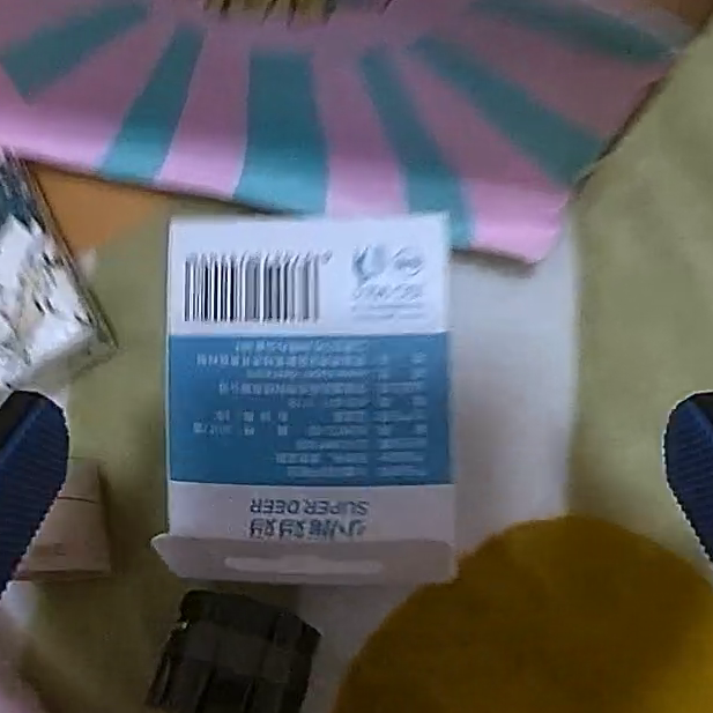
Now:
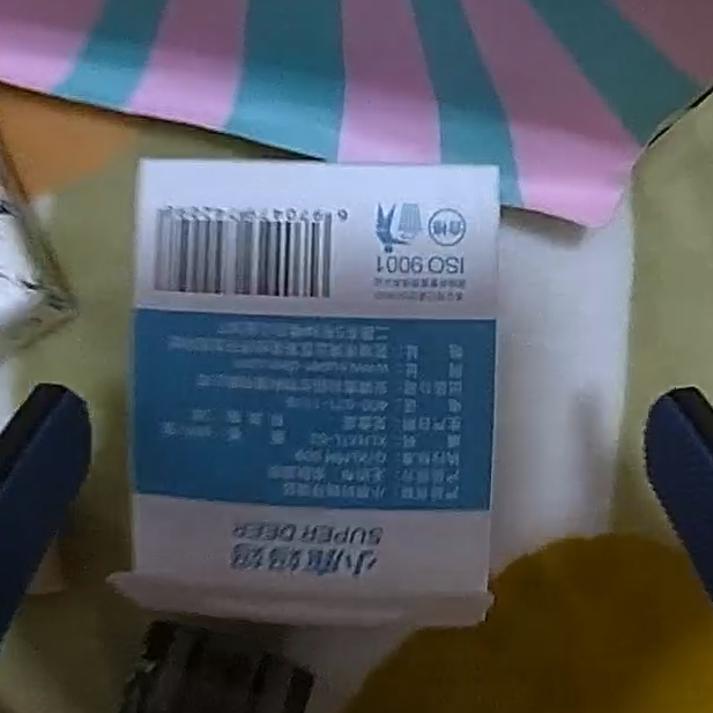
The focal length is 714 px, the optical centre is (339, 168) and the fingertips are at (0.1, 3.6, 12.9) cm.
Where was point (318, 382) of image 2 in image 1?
[312, 386]
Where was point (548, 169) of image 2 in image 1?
[494, 215]
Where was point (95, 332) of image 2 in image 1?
[135, 360]
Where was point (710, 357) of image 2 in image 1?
[654, 366]
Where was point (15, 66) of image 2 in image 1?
[62, 150]
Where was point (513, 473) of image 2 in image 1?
[481, 460]
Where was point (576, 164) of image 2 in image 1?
[515, 210]
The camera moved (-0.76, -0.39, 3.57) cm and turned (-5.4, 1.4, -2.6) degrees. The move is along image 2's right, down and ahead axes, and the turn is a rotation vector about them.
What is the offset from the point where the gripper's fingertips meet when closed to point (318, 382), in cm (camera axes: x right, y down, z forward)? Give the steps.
Match in image 1: (312, 386)
Lens distortion: small
Without the rotation = (312, 386) rotated by (5.4, -1.4, 2.6) degrees = (287, 313)
Parallax in y = 313 - 382 = -69 px
Pixels from centre = 313 - 168 = 145 px
Depth = (focal length × move down - pixels from centre × move ahead) / parallax = (714 × (-0.39) - 145 × 3.57) / (-69) = (-278.46 - 517.65) / (-69) = -796.11 / (-69) = 11.5 cm
Right of the camera ≈ -0.3 cm
Down from the camera ≈ 3.6 cm
Offset = (right, down, depth) - fingertips = (-0.3, 3.6, 11.5) - (0.1, 3.6, 12.9) = (-0.4, 0.0, -1.4) cm
Would closing now pinch that exact spot? yes
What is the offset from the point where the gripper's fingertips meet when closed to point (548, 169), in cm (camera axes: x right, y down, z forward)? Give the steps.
Match in image 1: (494, 215)
Lens distortion: small
Without the rotation = (494, 215) rotated by (5.4, -1.4, 2.6) degrees = (475, 154)
Parallax in x = 475 - 548 = -73 px
Pixels from centre = 475 - 339 = 136 px
Depth = (focal length × move right - pixels from centre × move ahead) / parallax = (714 × (-0.76) - 136 × 3.57) / (-73) = (-542.64 - 485.52) / (-73) = -1028.16 / (-73) = 14.1 cm
Right of the camera ≈ 4.3 cm
Down from the camera ≈ 0.0 cm
Offset = (right, down, depth) - fingertips = (4.3, 0.0, 14.1) - (0.1, 3.6, 12.9) = (4.2, -3.6, 1.2) cm
Would closing now pinch that exact spot? no
